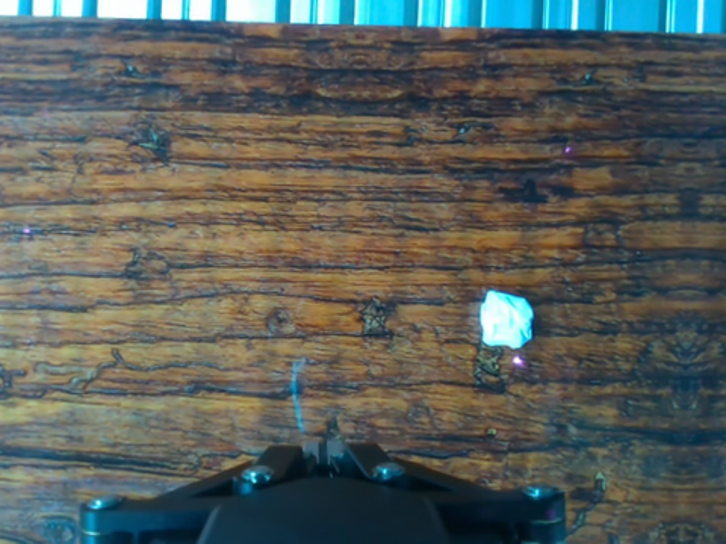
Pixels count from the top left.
(1) Range to the spot at [687, 357] in centimetres? A rough figure will do. Tell me briefly.
Solution: It's roughly 44 cm from the lens.
(2) Quick one: depth of the spot at [34, 442] in centimetres? A rough figure will do. Tell me briefly.
Solution: Roughly 42 cm.
(3) Are the camera and the spot at [599, 432] separated by more than 95 cm?
Solution: No
(4) Is it more than 67 cm from the camera to the spot at [713, 296]?
Solution: No
(5) Estimate, in the real 3D scene, the distance from the spot at [702, 127] to the spot at [713, 296]. Use centimetres. A rough figure will do. Tell me briefly.
Solution: The distance is about 11 cm.
